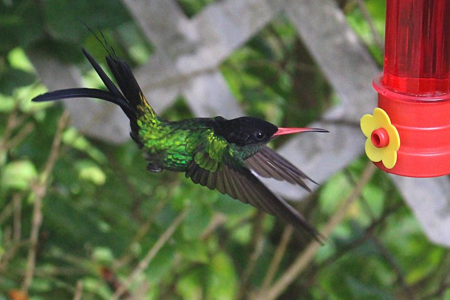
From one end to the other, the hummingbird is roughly 11.6 cm.
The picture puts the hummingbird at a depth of 42.8 cm.
